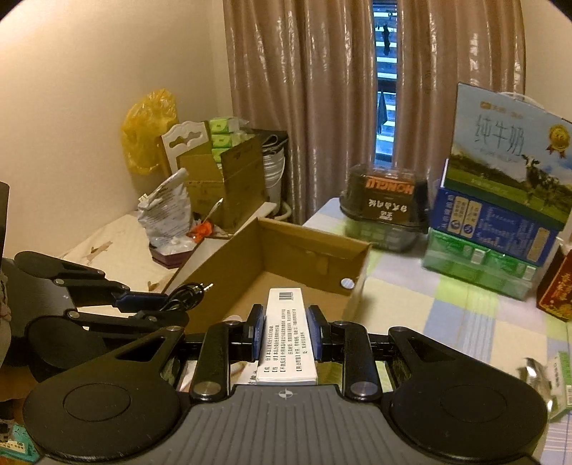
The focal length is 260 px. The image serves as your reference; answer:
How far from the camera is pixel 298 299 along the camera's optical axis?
0.134 m

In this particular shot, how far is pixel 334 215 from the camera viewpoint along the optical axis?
2.354 ft

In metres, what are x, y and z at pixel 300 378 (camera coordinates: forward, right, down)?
(0.082, 0.005, 0.044)

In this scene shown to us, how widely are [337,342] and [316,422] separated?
5.1 centimetres

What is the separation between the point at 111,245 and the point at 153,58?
112.8cm

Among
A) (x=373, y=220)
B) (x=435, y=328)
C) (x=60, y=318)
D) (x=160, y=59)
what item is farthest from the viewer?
(x=160, y=59)

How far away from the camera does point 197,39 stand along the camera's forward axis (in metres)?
1.336

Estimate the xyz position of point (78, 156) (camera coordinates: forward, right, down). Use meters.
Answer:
(1.056, -1.105, -0.491)

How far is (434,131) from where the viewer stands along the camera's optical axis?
114.7cm

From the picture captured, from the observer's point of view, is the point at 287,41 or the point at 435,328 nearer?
the point at 435,328

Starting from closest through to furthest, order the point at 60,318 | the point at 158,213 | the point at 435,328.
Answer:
the point at 60,318 → the point at 435,328 → the point at 158,213

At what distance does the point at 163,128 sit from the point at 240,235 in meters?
1.130

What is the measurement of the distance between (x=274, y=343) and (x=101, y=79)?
1613mm

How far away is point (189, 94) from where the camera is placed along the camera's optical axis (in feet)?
4.920

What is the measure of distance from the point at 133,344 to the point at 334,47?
1.618 m

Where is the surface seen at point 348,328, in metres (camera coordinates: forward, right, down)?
(0.094, 0.024, 0.030)

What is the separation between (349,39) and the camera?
1.074m

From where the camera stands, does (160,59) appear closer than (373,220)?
No

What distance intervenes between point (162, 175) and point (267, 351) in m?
1.586

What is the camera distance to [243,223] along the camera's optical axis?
1349 millimetres

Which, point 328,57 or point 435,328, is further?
point 328,57

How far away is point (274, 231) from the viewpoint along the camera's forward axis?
0.476m

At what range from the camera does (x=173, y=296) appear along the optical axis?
21.6 cm
